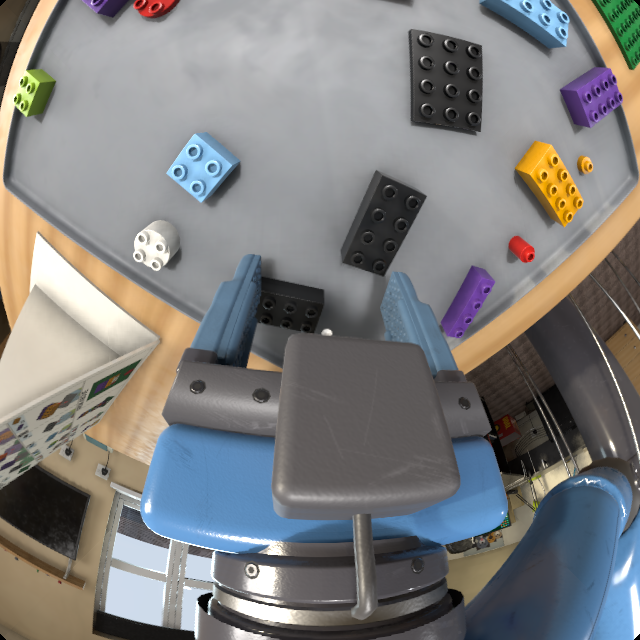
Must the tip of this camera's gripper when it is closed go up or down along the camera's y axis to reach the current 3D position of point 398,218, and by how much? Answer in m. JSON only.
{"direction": "up", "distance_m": 0.040}

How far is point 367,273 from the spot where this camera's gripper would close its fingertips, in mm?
59

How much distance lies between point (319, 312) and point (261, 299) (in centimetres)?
4.4

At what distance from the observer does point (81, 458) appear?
113.1cm

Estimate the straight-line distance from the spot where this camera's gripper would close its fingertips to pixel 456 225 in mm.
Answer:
110

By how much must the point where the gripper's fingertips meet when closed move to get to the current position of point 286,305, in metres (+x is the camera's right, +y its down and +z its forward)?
(-0.027, 0.012, 0.037)

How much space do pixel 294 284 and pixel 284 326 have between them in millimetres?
33

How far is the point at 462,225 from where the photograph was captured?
6.82 inches

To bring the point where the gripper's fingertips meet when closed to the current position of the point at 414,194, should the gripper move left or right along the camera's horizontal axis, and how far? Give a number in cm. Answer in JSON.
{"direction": "right", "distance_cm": 5.4}

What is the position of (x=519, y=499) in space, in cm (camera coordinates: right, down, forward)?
(198.7, 178.8, 173.9)

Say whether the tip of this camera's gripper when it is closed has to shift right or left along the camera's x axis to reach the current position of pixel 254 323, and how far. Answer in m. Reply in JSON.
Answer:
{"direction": "left", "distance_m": 0.036}

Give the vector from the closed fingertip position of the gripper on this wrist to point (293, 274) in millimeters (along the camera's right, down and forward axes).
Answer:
(-23, -13, 47)

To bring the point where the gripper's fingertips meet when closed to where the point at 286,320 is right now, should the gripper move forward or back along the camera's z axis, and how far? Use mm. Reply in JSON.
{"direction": "forward", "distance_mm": 46}

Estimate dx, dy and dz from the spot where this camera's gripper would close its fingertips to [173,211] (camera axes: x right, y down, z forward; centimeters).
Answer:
(-10.9, -5.7, 0.9)

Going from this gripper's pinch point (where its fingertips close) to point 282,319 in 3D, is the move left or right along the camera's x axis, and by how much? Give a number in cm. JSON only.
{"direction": "left", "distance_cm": 3.1}

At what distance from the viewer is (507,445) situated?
7.677 feet

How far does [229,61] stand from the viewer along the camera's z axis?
0.101 m

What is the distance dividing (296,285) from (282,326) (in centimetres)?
3.3

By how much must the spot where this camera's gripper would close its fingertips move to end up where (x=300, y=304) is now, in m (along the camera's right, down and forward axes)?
(-0.017, 0.011, 0.042)

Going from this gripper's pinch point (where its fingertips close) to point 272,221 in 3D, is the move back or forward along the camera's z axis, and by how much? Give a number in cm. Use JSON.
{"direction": "forward", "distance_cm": 1.9}
